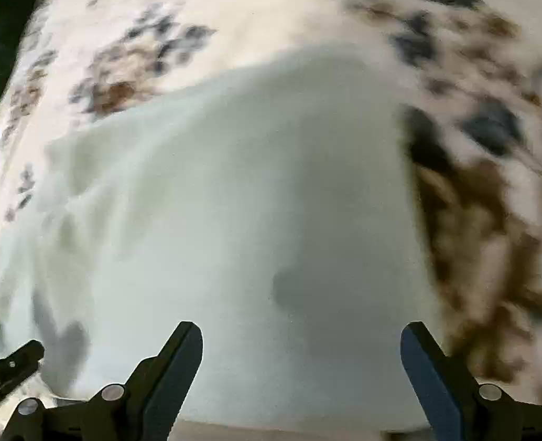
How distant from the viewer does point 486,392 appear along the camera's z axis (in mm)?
61

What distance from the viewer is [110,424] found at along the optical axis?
0.057 metres

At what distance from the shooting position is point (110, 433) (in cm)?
5.4

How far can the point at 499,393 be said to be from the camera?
0.194 ft

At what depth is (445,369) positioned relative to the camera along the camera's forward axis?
76 mm

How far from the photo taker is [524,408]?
5.3cm
